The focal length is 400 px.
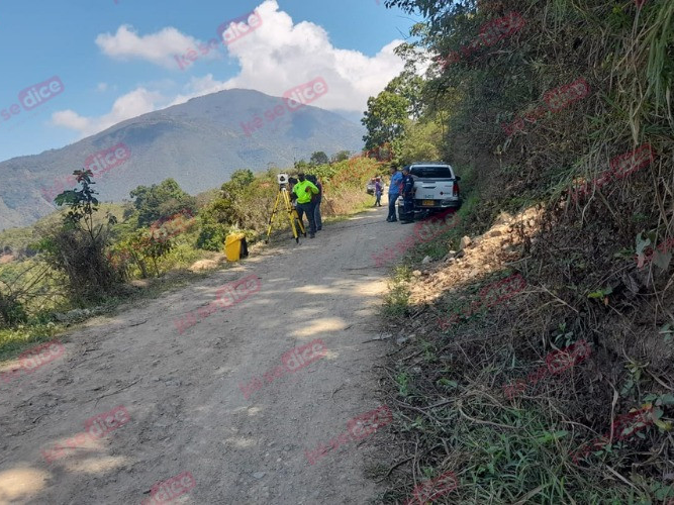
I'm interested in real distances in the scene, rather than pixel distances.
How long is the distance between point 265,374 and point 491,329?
2339 millimetres

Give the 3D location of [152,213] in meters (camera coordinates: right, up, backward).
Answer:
(-17.48, 3.68, -37.74)

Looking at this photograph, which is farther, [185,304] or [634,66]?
[185,304]

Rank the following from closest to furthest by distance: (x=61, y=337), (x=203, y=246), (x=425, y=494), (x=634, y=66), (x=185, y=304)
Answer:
(x=634, y=66)
(x=425, y=494)
(x=61, y=337)
(x=185, y=304)
(x=203, y=246)

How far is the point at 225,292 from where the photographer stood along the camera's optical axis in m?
7.67

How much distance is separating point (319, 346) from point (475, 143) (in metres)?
8.04

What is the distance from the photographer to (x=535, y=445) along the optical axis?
8.12ft

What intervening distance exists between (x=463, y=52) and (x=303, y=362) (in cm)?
561

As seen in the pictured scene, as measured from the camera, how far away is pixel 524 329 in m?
3.43

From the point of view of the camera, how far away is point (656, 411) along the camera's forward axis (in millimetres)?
2173

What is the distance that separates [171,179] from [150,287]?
45698mm

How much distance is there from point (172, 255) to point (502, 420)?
36.5ft

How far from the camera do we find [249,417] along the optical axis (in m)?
3.56

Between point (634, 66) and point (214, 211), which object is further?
point (214, 211)

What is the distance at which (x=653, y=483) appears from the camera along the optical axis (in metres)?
2.04

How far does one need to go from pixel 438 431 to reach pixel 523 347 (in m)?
1.04

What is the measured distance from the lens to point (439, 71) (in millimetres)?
9482

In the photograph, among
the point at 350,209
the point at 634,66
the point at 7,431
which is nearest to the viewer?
the point at 634,66

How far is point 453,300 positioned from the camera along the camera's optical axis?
5.04 meters

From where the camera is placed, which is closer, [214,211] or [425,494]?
[425,494]

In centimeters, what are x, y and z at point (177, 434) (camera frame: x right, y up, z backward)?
(-136, -155, -341)

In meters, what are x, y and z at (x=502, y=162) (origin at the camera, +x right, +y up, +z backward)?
(2.42, 1.33, -5.98)

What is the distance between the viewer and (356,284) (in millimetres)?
7151
